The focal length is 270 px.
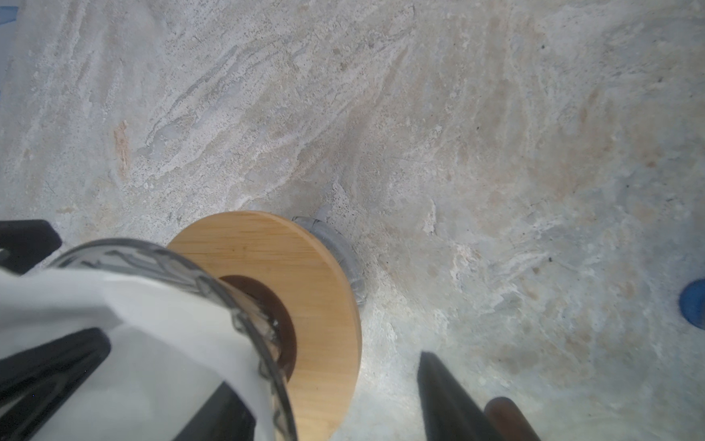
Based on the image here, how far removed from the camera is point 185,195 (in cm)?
25.8

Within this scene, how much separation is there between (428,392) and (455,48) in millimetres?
213

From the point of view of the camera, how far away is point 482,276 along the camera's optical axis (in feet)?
0.69

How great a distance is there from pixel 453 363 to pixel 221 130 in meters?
0.28

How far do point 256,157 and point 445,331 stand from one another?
0.21 meters

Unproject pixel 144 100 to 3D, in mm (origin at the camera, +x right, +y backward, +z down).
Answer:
(-212, -260, -114)

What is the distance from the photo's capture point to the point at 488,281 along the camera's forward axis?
21.0 cm

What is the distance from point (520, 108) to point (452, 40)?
6.9 centimetres

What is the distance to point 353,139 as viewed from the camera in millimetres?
222

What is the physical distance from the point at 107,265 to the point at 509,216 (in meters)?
0.23

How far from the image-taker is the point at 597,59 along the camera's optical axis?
0.19 metres

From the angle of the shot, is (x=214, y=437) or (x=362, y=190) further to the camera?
(x=362, y=190)

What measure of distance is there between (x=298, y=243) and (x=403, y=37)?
0.586 feet

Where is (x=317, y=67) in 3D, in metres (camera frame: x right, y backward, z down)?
(-0.030, -0.223, -0.121)

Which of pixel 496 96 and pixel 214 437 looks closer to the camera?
pixel 214 437

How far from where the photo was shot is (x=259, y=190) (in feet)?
0.79

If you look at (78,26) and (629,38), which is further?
(78,26)

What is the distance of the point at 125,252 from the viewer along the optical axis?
0.240ft

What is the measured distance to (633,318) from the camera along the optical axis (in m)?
0.19

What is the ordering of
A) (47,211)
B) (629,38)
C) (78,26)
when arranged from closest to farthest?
(629,38), (78,26), (47,211)

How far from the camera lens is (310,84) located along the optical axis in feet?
0.74

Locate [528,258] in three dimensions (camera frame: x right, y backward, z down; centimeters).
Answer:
(12.7, -20.4, 2.6)

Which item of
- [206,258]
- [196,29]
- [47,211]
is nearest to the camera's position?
[206,258]
